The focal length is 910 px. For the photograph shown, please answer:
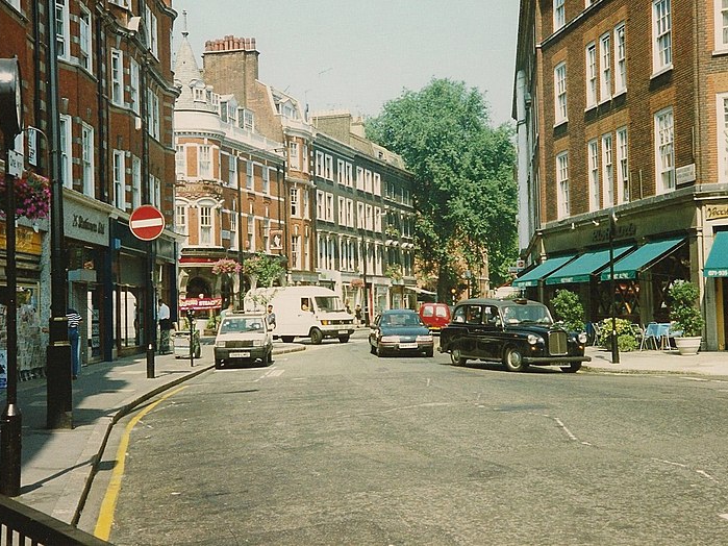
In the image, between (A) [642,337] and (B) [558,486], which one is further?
(A) [642,337]

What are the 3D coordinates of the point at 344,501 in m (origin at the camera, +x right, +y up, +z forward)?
(-0.13, -1.52, 6.03)

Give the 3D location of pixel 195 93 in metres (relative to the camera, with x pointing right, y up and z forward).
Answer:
(-11.07, 11.79, 59.81)

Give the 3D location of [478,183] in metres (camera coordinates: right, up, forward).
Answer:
(0.91, 0.71, 7.17)

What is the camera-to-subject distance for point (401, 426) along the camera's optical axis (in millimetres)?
9689

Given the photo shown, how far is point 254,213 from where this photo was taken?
208 ft

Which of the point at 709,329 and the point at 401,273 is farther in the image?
the point at 709,329

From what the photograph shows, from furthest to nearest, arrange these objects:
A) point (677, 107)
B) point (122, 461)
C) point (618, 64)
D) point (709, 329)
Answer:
point (709, 329), point (122, 461), point (677, 107), point (618, 64)

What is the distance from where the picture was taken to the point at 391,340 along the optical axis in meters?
29.2

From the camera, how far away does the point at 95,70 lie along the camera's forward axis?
2834 centimetres

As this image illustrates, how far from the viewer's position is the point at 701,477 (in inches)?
109

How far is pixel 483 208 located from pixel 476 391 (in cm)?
693

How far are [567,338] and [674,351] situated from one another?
680cm

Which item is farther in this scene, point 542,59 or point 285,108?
point 285,108

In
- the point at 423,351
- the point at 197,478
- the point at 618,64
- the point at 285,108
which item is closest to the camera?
the point at 618,64

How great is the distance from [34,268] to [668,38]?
2092cm

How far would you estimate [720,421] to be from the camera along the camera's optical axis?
106 inches

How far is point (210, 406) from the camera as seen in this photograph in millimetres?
14587

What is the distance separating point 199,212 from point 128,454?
4780 centimetres

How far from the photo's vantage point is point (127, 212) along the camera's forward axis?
31.8m

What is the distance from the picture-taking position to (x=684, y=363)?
17.4 meters

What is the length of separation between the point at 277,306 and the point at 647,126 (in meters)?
42.3

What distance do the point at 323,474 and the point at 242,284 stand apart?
4952cm
